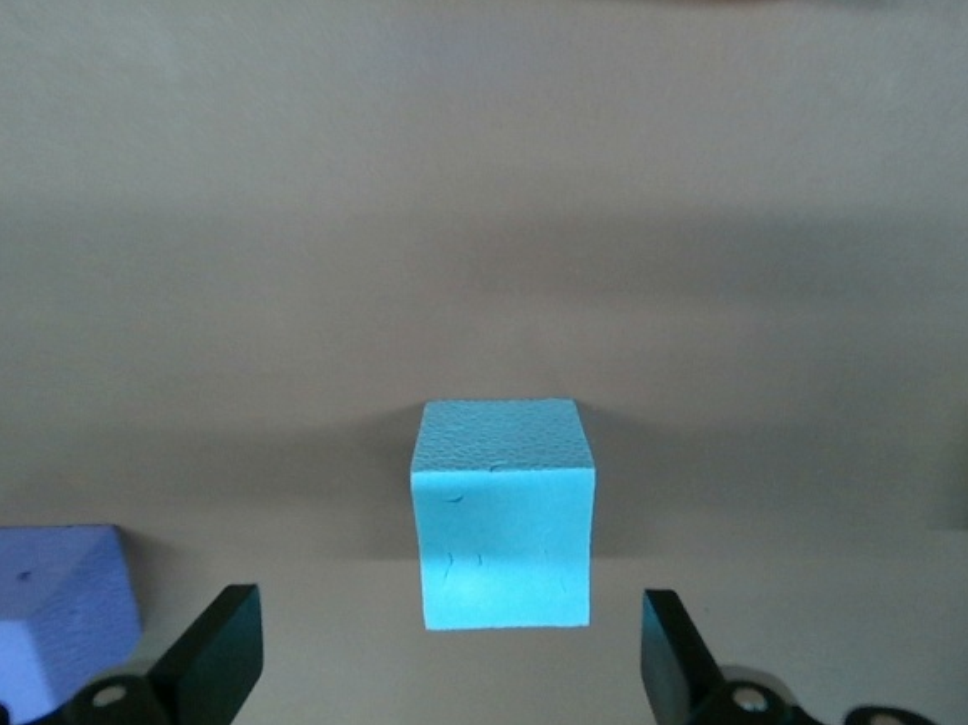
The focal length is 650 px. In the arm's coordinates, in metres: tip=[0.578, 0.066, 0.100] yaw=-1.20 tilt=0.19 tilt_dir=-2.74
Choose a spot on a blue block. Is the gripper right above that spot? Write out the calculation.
Blue block: at (501, 469)
Going straight down, the gripper lands at: (463, 506)
Gap right in the image ≈ 0.012 m
Gap up in the image ≈ 0.012 m
Image right, in the arm's axes = (cos(yaw), sin(yaw)) = (cos(-1.20), sin(-1.20)) = (0.362, -0.932)
Image up, in the arm's axes = (-sin(yaw), cos(yaw)) = (0.932, 0.362)
Move = gap right × image right + gap up × image up = 0.012 × (0.362, -0.932) + 0.012 × (0.932, 0.362) = (0.016, -0.007) m
Target = tip + move = (0.578, 0.066) + (0.016, -0.007) = (0.594, 0.059) m
Length of the move = √(0.016² + (-0.007)²) = 0.017 m
Lined up (within 0.02 m)? 0.017 < 0.02, so yes
